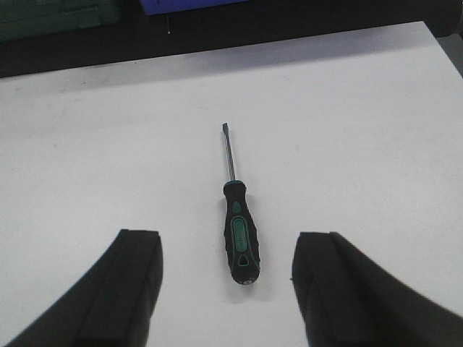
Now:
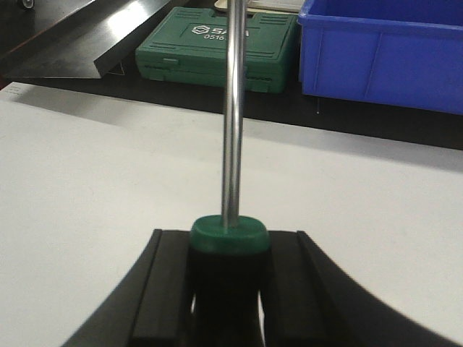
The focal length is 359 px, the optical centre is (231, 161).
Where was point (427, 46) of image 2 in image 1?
out of view
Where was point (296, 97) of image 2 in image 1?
[140, 23]
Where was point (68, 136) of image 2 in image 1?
out of view
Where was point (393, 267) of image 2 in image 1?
[290, 194]
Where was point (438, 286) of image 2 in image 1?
[347, 199]
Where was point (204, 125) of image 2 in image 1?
[31, 91]
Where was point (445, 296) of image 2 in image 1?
[358, 209]
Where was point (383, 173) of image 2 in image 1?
[262, 83]
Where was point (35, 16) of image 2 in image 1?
out of view
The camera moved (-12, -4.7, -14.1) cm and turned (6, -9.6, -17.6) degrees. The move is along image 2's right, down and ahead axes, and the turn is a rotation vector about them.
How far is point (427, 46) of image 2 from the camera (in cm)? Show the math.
Match in image 1: out of view, so can't triangulate
Depth ≈ 61.4 cm
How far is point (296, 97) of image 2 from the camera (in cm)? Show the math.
Match in image 1: (140, 23)
Lens distortion: small
With the camera's turn undone = (140, 23) rotated by (-6, 9.6, 17.6) degrees = (241, 55)
Shift in x = 241 - 296 = -55 px
Pixels from centre = 241 - 231 = 10 px
Depth = (focal length · move right - pixels from centre · move ahead) / shift = (359 · (-12) - 10 · (-14.1)) / (-55) = (-4308 - (-141)) / (-55) = -4167 / (-55) = 75.8 cm
